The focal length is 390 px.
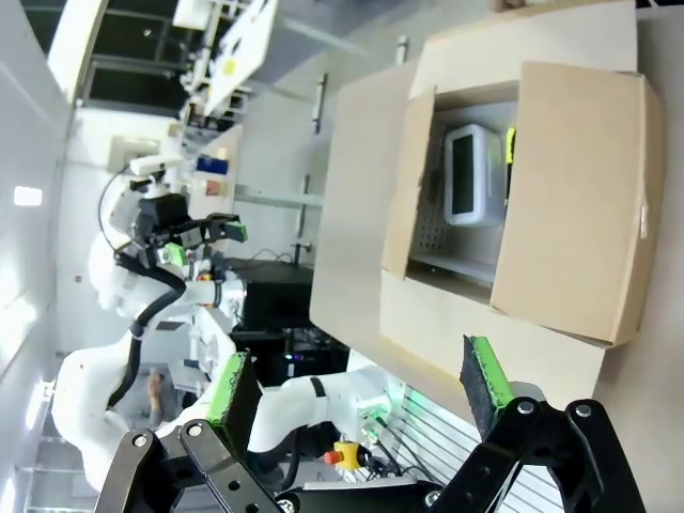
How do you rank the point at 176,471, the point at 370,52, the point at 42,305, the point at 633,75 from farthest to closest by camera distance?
the point at 42,305 > the point at 370,52 > the point at 633,75 > the point at 176,471

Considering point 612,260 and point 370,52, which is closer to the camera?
point 612,260

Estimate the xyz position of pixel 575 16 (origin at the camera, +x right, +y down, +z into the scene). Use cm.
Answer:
(25.3, -27.0, 30.3)

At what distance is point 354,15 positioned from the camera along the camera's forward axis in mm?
2521

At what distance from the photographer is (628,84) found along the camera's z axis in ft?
0.842

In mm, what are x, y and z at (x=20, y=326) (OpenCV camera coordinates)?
(-3408, 642, 3078)

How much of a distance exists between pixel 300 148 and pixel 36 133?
117.46 inches

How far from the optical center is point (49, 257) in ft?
13.555

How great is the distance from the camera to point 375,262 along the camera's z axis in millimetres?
758

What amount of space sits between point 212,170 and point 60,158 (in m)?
4.105

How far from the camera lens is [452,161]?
0.512 m

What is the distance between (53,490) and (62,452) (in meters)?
0.647

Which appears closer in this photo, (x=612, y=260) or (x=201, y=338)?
(x=612, y=260)

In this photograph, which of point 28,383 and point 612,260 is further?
point 28,383

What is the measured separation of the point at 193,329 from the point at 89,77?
15.375 feet

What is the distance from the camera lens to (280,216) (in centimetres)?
328.1

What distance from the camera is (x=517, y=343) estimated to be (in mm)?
364

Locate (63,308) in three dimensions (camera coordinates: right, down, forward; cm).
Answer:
(-394.7, 60.1, 450.3)

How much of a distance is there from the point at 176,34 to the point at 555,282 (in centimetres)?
638.0

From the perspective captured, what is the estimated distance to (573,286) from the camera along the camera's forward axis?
311 millimetres

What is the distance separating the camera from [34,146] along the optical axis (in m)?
3.085

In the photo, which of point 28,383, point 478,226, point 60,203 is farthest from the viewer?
point 60,203

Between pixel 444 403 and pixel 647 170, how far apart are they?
0.456 m
